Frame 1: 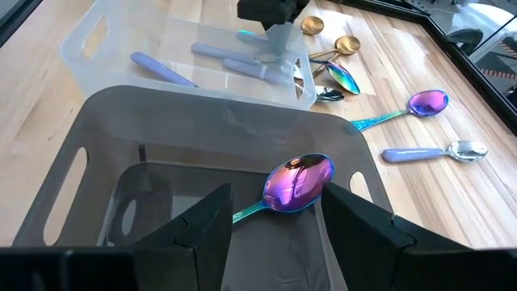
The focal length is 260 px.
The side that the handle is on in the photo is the right.
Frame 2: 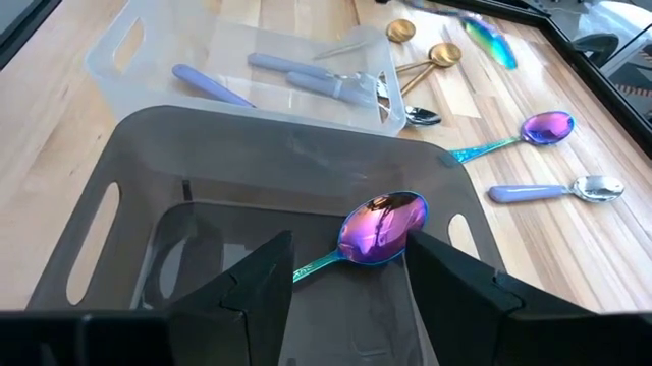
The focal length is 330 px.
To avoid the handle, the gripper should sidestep left.
